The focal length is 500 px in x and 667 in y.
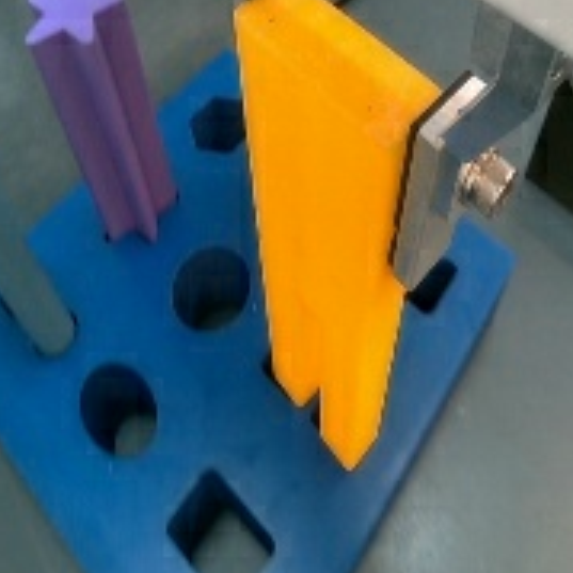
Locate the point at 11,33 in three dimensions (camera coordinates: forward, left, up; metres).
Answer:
(0.337, 0.183, 0.126)

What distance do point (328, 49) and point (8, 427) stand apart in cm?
21.4

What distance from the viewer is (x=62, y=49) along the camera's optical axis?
0.713 ft

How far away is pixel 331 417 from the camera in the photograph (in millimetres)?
210

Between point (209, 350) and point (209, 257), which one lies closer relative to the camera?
point (209, 350)

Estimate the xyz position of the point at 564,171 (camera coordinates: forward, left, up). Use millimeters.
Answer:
(334, -191, 59)

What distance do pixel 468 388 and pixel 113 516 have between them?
0.200 m

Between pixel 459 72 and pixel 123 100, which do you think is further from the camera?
pixel 459 72

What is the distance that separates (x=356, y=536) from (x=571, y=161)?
0.243 meters

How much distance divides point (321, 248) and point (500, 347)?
0.662ft

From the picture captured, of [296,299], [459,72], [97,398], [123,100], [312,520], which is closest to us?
[296,299]

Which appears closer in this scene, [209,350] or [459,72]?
[209,350]

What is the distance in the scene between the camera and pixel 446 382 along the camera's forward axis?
243 millimetres

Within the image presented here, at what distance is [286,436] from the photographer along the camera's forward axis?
237mm

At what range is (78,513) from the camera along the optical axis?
0.228 m

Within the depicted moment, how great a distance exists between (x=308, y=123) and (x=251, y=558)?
0.641 ft

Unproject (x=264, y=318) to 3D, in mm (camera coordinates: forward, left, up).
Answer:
(265, 12, -13)

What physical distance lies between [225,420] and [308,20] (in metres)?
0.156

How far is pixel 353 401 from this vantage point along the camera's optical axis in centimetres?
18.5

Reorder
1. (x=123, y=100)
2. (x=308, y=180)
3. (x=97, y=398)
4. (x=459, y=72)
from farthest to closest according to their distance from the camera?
(x=459, y=72) → (x=97, y=398) → (x=123, y=100) → (x=308, y=180)

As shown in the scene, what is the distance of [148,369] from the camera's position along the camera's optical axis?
256 mm

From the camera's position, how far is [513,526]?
0.852 feet

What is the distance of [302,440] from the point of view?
235 millimetres
